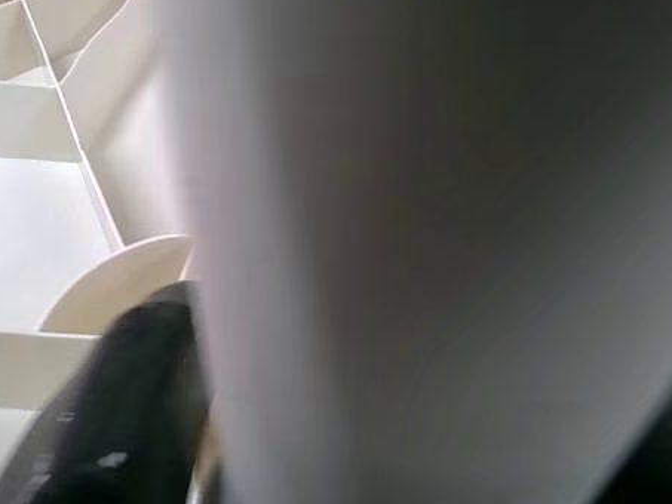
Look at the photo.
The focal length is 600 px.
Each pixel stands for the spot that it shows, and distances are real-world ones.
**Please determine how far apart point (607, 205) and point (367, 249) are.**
Approx. 2.0 centimetres.

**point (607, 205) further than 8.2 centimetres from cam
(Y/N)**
N.

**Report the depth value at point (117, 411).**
Approx. 6.1 centimetres.

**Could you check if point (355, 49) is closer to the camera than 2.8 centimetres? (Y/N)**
N.

